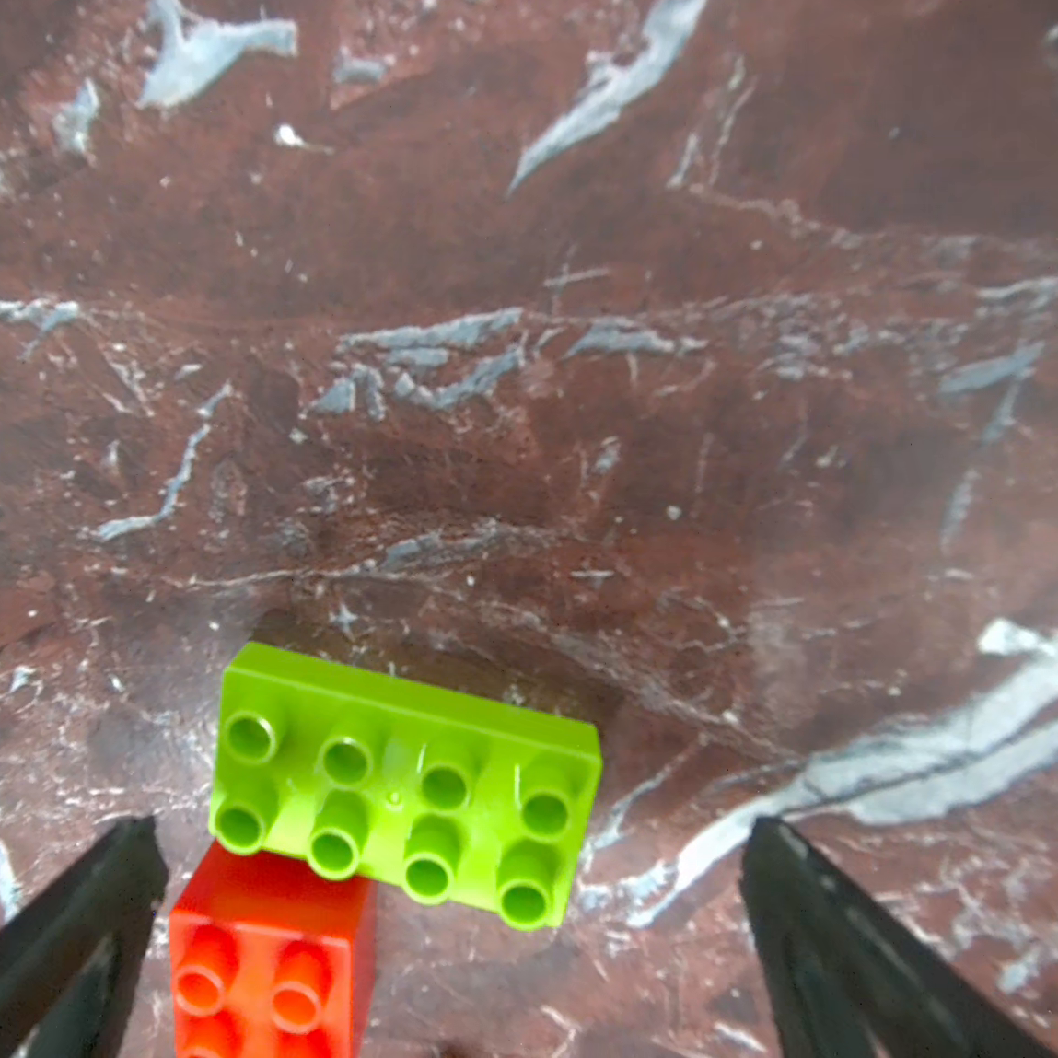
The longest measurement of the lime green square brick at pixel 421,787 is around 59 mm.
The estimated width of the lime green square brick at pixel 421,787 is 31 mm.
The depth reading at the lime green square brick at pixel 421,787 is 97 mm.
